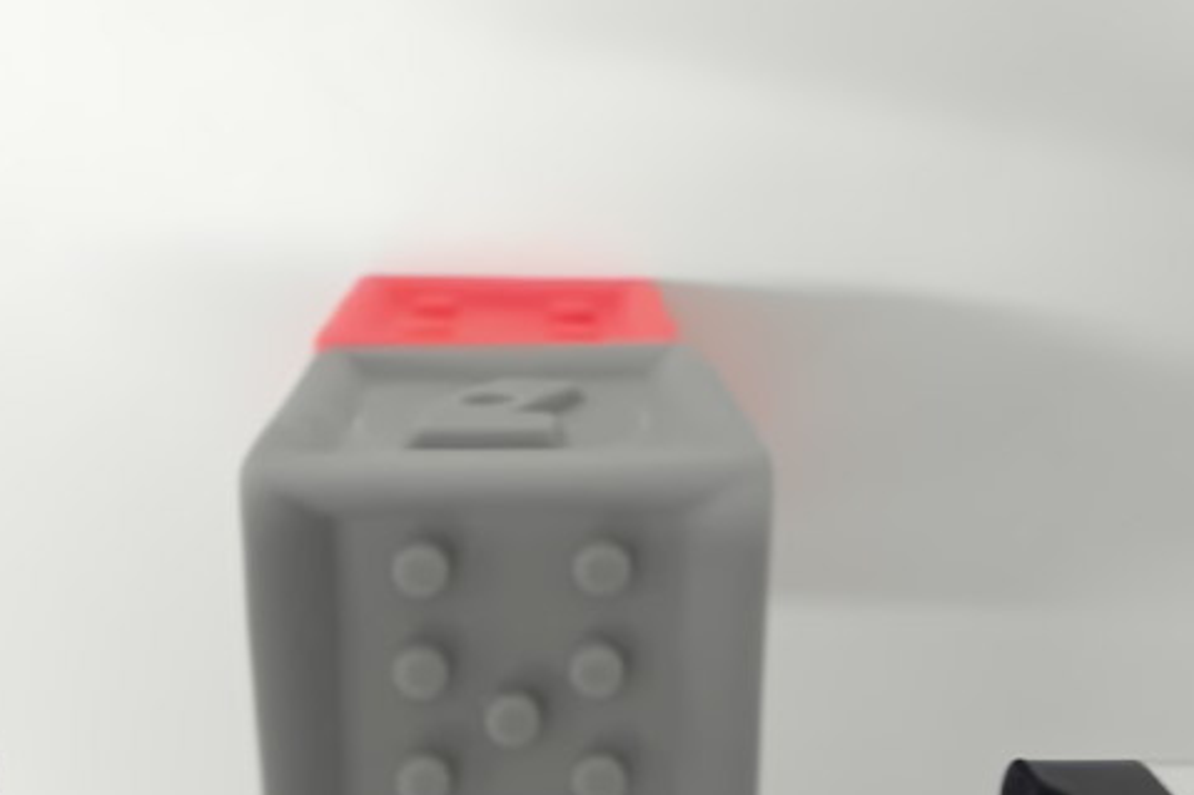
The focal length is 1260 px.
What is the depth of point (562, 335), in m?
0.197
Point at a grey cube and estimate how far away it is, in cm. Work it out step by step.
Location: (507, 544)
Edges: (250, 624), (761, 624)
Span in the image = 761 - 250 = 511 px
Physical span ≈ 5.4 cm
Distance from the camera = focal length * physical span / span in the image = 1260 * 5.4 / 511 = 13.3 cm
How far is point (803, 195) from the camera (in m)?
0.226
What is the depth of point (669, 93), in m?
0.221
